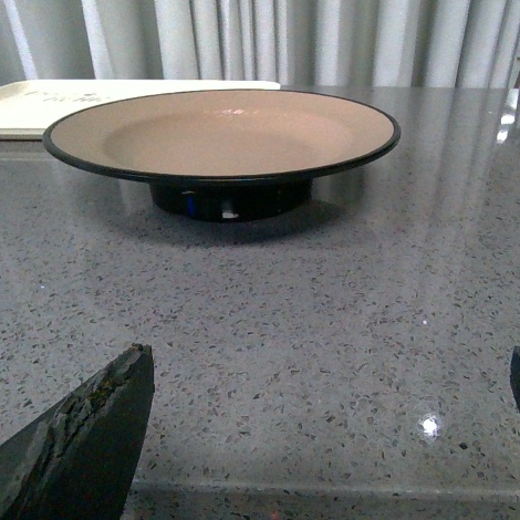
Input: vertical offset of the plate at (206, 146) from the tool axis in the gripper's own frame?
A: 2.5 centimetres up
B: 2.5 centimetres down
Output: B
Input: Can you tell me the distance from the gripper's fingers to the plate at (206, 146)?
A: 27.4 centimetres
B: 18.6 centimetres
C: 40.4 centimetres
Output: A
